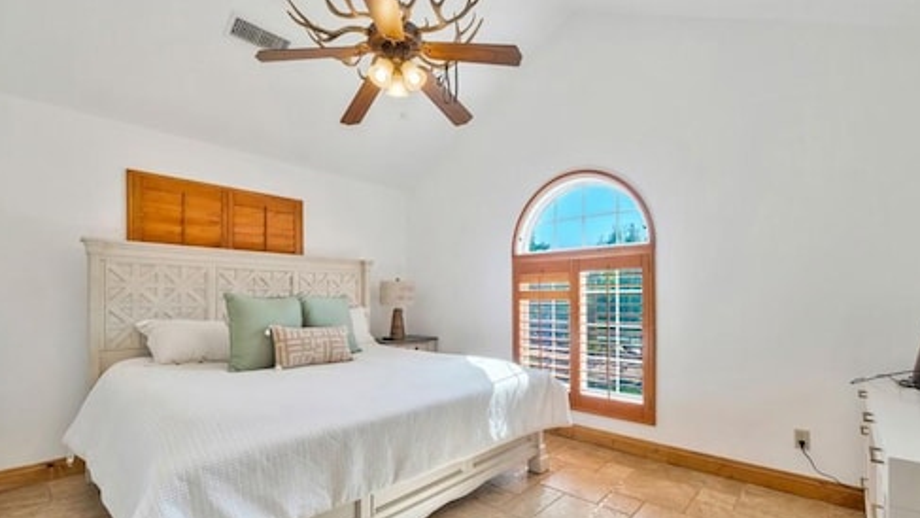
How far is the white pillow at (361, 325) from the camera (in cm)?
378.5
